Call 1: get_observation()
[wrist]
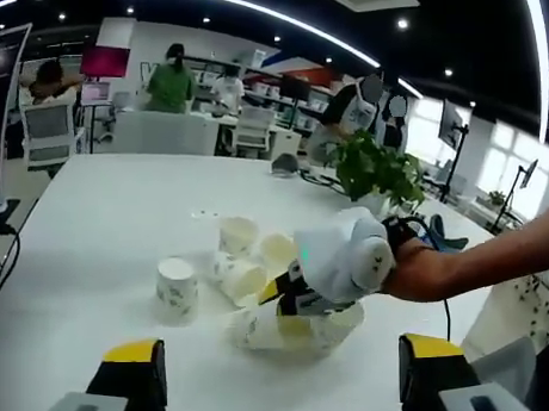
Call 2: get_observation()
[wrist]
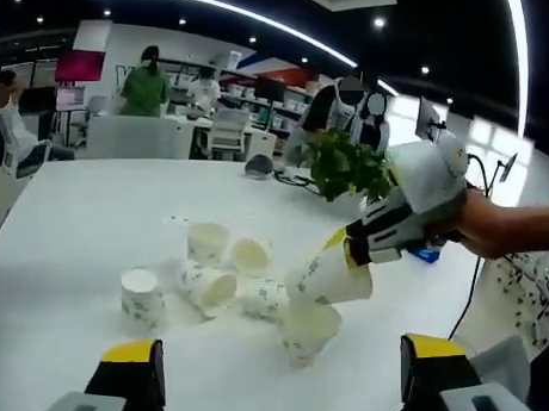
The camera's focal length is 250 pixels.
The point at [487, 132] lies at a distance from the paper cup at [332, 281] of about 5462 mm.
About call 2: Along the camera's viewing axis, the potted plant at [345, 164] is 831 mm out.
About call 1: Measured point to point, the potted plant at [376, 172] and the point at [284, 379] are 737 mm apart.
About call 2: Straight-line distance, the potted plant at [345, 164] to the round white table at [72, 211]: 846 mm.
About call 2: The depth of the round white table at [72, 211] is 498 mm.
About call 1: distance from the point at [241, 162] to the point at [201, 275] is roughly 857 mm
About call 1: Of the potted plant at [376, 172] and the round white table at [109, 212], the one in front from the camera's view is the round white table.
